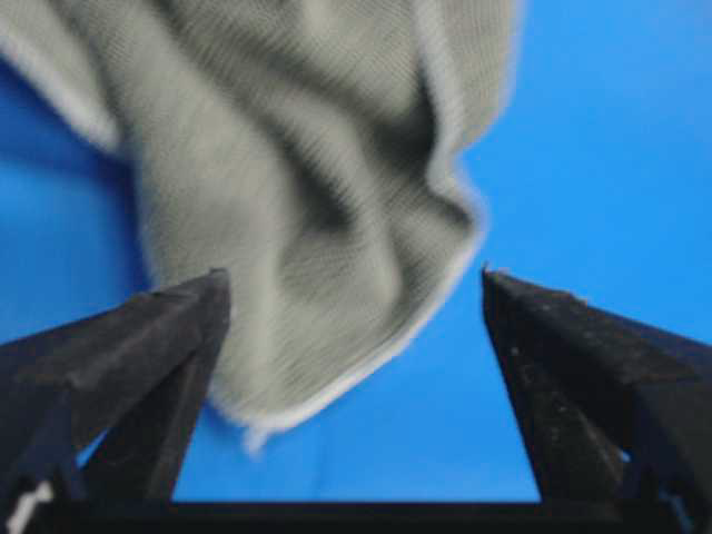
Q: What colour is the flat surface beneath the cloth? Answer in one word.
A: Blue
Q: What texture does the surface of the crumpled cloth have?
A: Fine woven ribbing
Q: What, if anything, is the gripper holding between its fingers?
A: The gripper isn't holding anything.
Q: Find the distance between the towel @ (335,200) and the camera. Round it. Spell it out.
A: twenty-one centimetres
